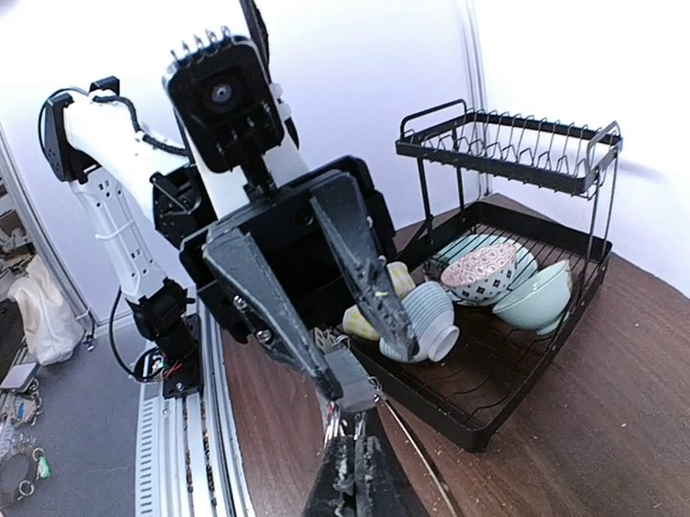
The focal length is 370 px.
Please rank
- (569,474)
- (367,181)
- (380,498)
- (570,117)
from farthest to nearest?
(570,117) > (569,474) > (367,181) > (380,498)

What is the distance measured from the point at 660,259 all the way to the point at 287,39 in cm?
77.9

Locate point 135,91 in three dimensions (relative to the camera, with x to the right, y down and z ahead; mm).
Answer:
(-388, -298, 541)

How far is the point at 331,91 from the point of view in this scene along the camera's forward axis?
0.676 metres

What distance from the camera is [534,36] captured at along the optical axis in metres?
0.562

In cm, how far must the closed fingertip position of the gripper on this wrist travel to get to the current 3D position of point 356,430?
0.7

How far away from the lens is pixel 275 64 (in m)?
0.615

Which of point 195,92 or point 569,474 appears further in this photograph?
point 569,474

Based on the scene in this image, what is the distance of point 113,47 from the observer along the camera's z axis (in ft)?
1.601

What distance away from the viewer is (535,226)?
599 millimetres

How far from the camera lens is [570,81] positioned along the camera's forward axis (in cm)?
53.3

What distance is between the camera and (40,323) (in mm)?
553

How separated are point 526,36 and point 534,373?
63.0cm

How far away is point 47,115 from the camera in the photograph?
0.287 metres

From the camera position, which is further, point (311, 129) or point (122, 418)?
point (311, 129)

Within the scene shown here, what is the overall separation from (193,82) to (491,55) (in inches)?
31.44

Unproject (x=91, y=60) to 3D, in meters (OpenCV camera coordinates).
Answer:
(-0.464, -0.350, 0.480)

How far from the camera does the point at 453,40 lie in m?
0.716

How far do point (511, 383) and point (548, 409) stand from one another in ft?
0.187

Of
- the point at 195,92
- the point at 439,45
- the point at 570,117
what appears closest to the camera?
the point at 195,92

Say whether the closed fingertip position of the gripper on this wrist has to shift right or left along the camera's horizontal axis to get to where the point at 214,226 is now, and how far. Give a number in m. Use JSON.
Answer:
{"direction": "left", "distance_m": 0.066}

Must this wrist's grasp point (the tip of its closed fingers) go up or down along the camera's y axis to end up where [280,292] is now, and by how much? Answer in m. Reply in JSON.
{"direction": "up", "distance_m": 0.042}

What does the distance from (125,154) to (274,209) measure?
0.221 metres

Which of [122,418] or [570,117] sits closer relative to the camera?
[122,418]

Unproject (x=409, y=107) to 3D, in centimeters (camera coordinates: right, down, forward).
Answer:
(13.1, -32.4, 75.0)

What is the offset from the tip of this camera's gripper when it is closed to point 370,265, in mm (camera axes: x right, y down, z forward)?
(6, -51, 33)

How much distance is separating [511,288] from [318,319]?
0.370 metres
